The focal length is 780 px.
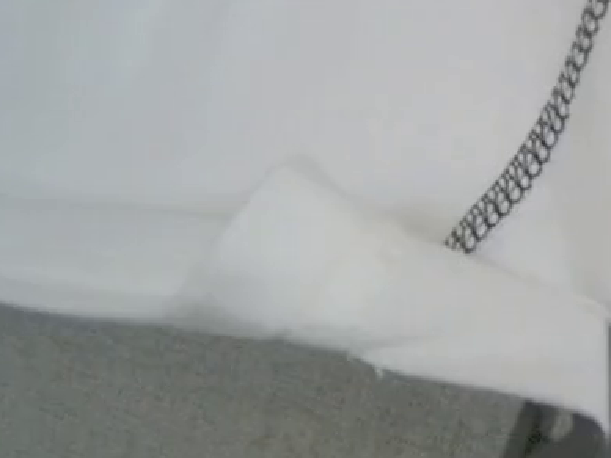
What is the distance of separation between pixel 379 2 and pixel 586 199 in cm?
7.3

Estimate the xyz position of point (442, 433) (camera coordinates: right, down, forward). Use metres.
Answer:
(0.025, 0.039, 0.148)

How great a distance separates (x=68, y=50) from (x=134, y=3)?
2.5cm

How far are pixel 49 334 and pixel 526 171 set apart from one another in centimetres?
14.2

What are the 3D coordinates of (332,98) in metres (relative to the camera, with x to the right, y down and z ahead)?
(0.006, -0.029, 0.178)

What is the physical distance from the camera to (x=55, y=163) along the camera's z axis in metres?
0.233

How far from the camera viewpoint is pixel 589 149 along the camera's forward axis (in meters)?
0.127

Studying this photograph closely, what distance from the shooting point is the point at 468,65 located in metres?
0.157

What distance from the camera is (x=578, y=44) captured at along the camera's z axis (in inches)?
5.45

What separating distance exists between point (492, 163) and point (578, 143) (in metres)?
0.021

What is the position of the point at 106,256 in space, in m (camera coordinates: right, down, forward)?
(-0.041, 0.006, 0.190)

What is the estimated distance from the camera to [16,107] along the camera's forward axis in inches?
9.73

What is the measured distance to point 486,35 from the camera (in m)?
0.156

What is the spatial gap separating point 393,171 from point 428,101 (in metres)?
0.016

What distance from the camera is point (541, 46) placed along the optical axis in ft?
0.482

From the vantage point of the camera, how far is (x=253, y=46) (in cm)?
19.6

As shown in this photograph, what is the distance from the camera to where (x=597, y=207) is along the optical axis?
0.401ft
